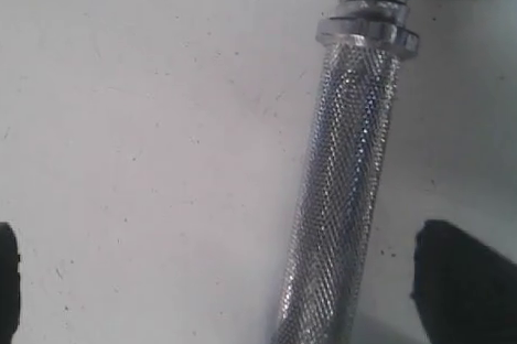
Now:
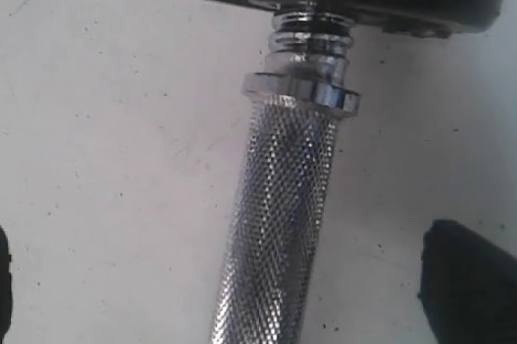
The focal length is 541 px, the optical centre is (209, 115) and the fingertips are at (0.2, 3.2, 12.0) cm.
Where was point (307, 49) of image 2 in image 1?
out of view
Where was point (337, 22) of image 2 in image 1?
out of view
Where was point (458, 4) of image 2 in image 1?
out of view
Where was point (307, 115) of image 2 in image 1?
[375, 53]
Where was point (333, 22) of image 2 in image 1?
out of view
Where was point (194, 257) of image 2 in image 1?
[265, 194]
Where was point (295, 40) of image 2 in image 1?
out of view
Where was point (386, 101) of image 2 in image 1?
[438, 54]
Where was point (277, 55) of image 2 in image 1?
[347, 3]
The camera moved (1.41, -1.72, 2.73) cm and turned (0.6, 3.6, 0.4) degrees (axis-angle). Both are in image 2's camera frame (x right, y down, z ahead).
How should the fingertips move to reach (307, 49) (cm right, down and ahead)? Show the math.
Match in image 1: out of view, so can't triangulate
Depth ≈ 14.1 cm
Right of the camera = (x - centre x) × depth / focal length = (307 - 209) × 14.1 / 541 = 2.6 cm
Down from the camera = (y - centre y) × depth / focal length = (49 - 115) × 14.1 / 541 = -1.7 cm
From the fingertips = (right, down, depth) - fingertips = (2.6, -1.7, 14.1) - (0.2, 3.2, 12.0) = (2.4, -4.9, 2.1) cm
Would the fingertips close on that exact spot? no
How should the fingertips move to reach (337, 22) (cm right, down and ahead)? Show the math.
Match in image 1: out of view, so can't triangulate
Depth ≈ 14.0 cm
Right of the camera = (x - centre x) × depth / focal length = (337 - 209) × 14.0 / 541 = 3.3 cm
Down from the camera = (y - centre y) × depth / focal length = (22 - 115) × 14.0 / 541 = -2.4 cm
From the fingertips = (right, down, depth) - fingertips = (3.3, -2.4, 14.0) - (0.2, 3.2, 12.0) = (3.1, -5.6, 2.0) cm
Would the fingertips close on that exact spot? no
